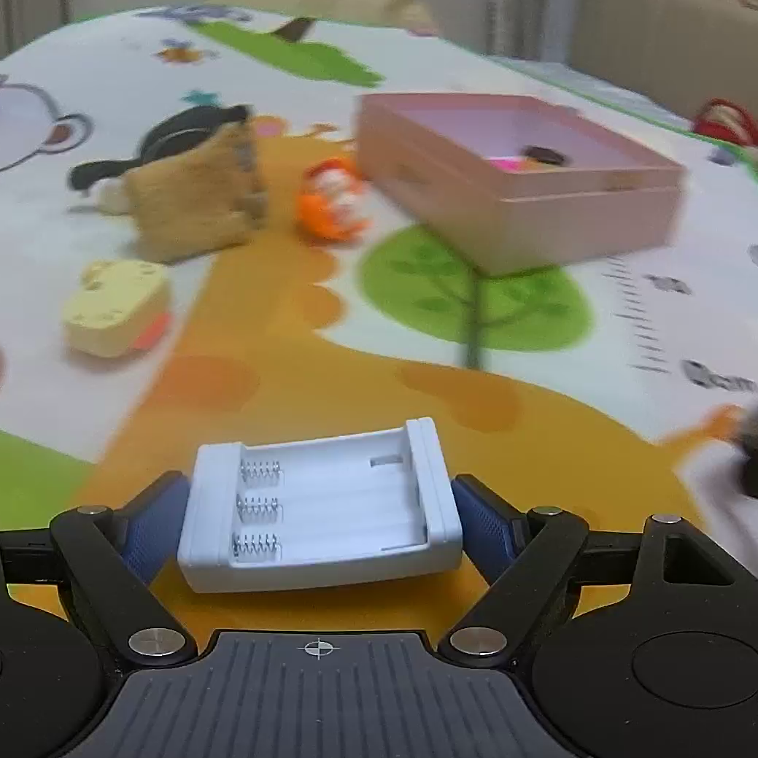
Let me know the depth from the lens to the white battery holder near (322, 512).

Approx. 13.8 centimetres.

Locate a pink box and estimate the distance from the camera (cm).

(520, 182), 28.0 centimetres

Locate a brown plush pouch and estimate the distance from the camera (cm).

(194, 206), 30.9 centimetres

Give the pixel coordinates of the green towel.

I can't see the green towel here.

